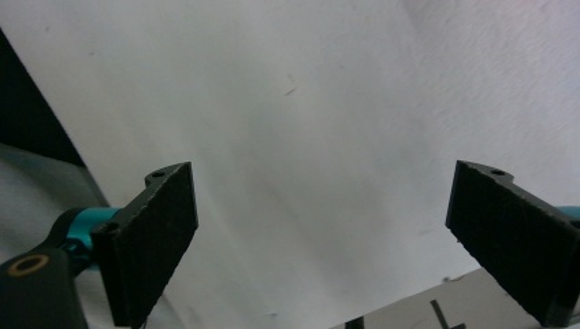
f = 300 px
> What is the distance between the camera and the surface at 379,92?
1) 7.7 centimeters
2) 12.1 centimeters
2
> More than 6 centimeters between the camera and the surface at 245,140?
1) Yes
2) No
1
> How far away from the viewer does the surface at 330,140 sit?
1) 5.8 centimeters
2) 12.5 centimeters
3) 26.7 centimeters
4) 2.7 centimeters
2
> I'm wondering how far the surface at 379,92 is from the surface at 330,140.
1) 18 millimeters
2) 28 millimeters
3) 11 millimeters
2
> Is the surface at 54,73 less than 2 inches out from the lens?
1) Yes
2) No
2
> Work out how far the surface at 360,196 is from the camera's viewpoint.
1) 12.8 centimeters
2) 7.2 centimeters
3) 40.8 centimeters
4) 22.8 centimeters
1
